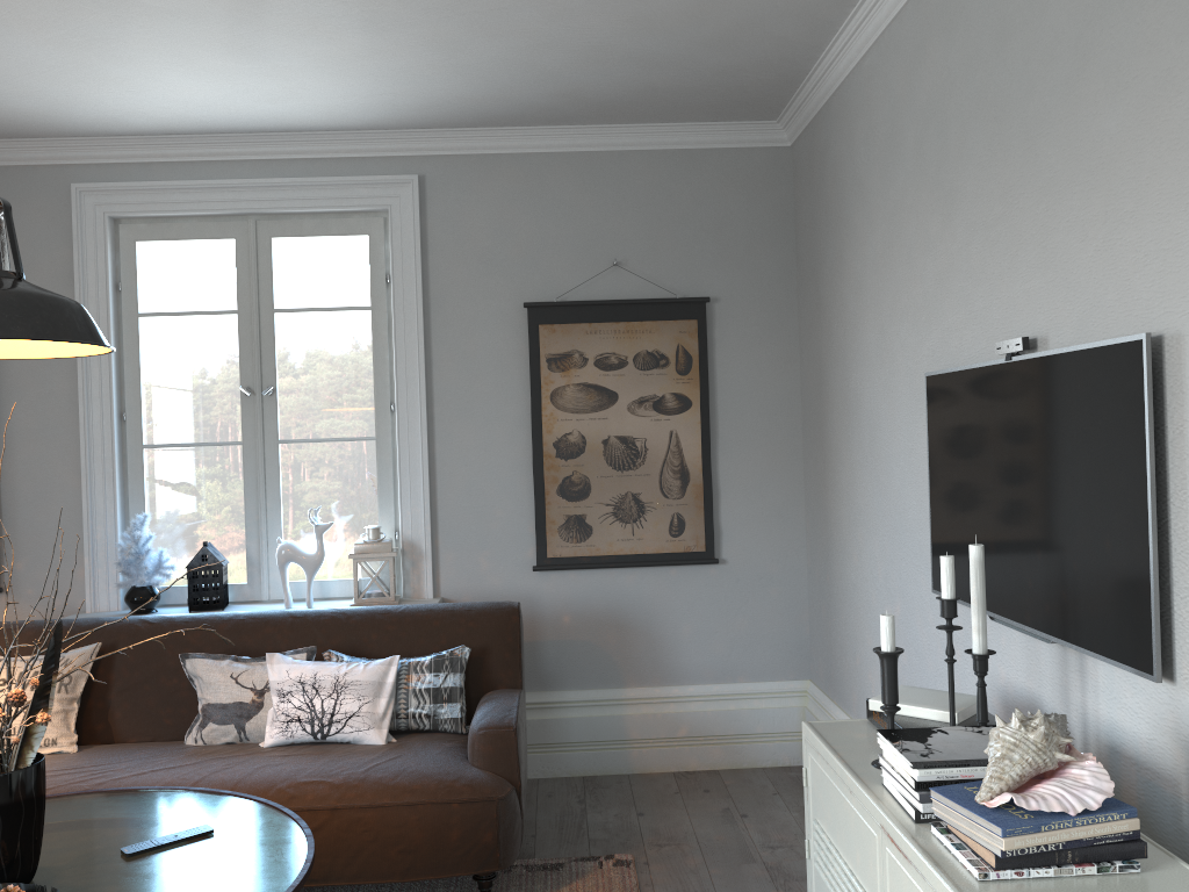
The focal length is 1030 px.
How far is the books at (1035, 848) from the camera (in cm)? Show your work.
Edges: (942, 824), (1137, 833)
Actual size ≈ 30.4 cm
Apparent size = √((1137 - 942)² + (833 - 824)²) = 195 px
Depth = focal length × actual size / apparent size = 1030 × 30.4 / 195 = 160.6 cm
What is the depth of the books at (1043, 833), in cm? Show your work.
Edges: (934, 812), (1140, 825)
Actual size ≈ 31.8 cm
Apparent size = √((1140 - 934)² + (825 - 812)²) = 206 px
Depth = focal length × actual size / apparent size = 1030 × 31.8 / 206 = 159.0 cm
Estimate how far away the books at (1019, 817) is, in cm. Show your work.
Edges: (931, 793), (1136, 817)
Actual size ≈ 32.1 cm
Apparent size = √((1136 - 931)² + (817 - 793)²) = 206 px
Depth = focal length × actual size / apparent size = 1030 × 32.1 / 206 = 160.5 cm
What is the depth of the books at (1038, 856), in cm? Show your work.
Edges: (970, 847), (1146, 852)
Actual size ≈ 27.6 cm
Apparent size = √((1146 - 970)² + (852 - 847)²) = 176 px
Depth = focal length × actual size / apparent size = 1030 × 27.6 / 176 = 161.5 cm
